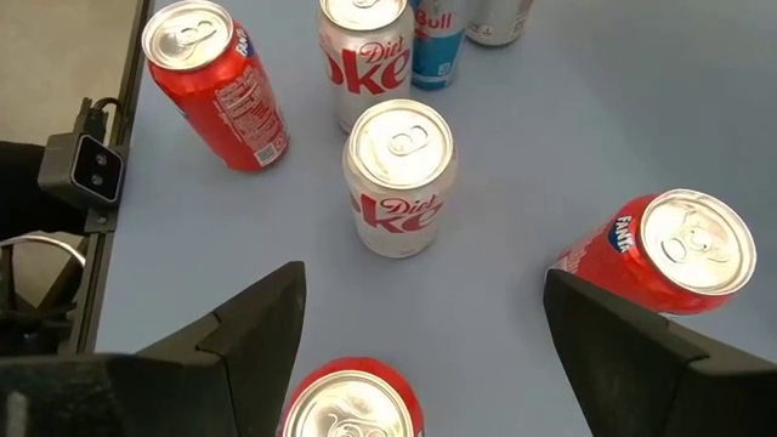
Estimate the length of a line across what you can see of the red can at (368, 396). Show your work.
Real span ≈ 5.4 cm
Opposite edges: (293, 396), (415, 396)
Span in the image = 415 - 293 = 122 px
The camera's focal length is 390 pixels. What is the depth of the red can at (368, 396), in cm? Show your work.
Depth = focal length * real span / span in the image = 390 * 5.4 / 122 = 17.3 cm
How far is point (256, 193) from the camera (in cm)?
32.9
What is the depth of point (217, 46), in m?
0.232
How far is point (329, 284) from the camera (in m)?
0.302
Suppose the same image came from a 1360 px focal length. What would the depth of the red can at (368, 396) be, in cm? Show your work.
Depth = focal length * real span / span in the image = 1360 * 5.4 / 122 = 60.2 cm
